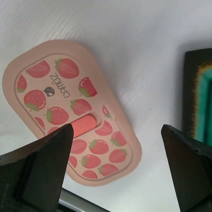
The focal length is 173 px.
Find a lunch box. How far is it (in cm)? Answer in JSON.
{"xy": [67, 101], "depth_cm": 18.8}
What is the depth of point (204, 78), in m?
0.235
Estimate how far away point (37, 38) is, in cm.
20.5
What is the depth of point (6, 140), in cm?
24.9
